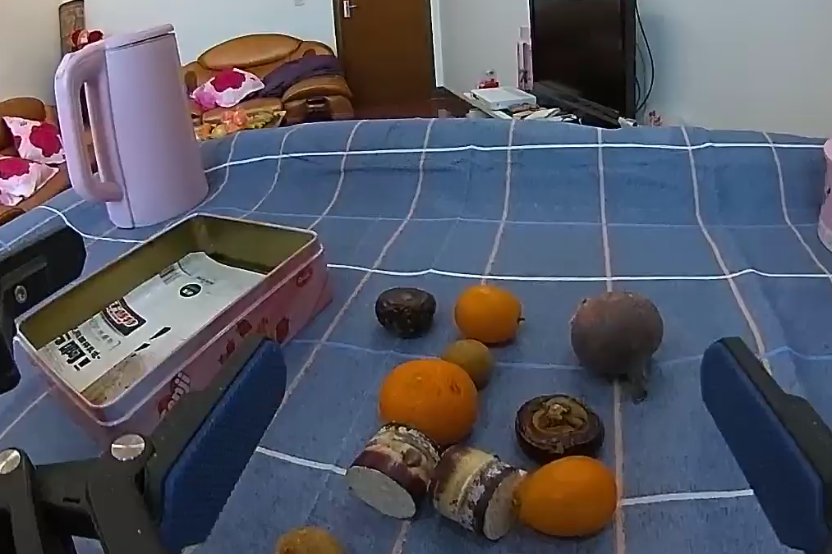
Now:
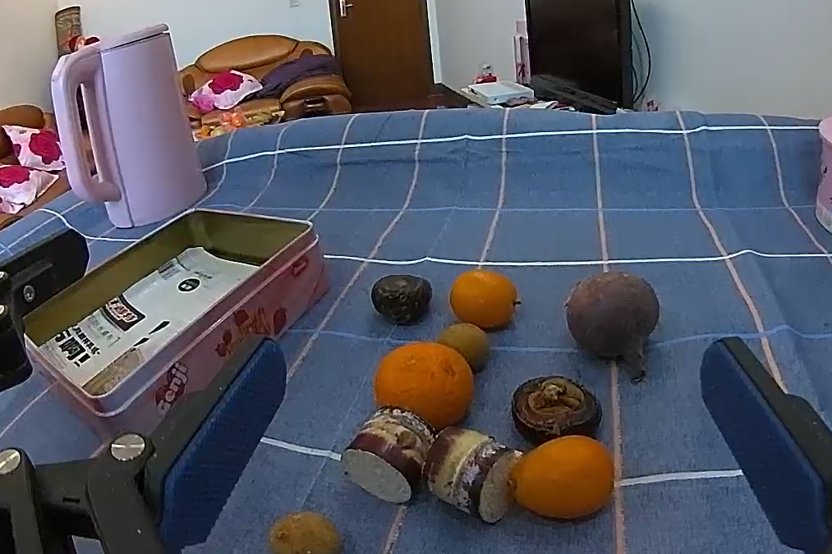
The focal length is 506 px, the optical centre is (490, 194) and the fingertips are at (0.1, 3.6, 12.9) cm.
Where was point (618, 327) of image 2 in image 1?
[622, 346]
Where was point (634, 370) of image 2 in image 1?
[637, 390]
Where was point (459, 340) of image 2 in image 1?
[464, 357]
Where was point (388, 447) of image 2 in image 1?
[393, 464]
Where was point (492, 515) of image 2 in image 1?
[495, 532]
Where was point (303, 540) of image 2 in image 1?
out of view
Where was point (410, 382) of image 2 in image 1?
[416, 399]
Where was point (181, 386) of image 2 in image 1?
[183, 395]
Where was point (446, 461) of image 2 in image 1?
[452, 479]
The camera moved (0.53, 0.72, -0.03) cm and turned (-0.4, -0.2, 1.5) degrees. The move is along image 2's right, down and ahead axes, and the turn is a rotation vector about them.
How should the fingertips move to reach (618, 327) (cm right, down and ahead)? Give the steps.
Same point in image 1: (622, 346)
Lens distortion: too large to triangulate
Estimated depth: about 24.2 cm
Right of the camera: about 6.4 cm
Down from the camera: about 6.7 cm
From the fingertips = (right, down, depth) - fingertips = (6.4, 6.7, 24.2) - (0.1, 3.6, 12.9) = (6.3, 3.1, 11.3) cm
Would the fingertips close on that exact spot? no
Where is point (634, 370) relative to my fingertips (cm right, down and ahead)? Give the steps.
Same point in image 1: (637, 390)
Lens distortion: too large to triangulate
Estimated depth: about 24.3 cm
Right of the camera: about 7.4 cm
Down from the camera: about 9.1 cm
From the fingertips = (right, down, depth) - fingertips = (7.4, 9.1, 24.3) - (0.1, 3.6, 12.9) = (7.3, 5.5, 11.4) cm
Would the fingertips close on that exact spot? no
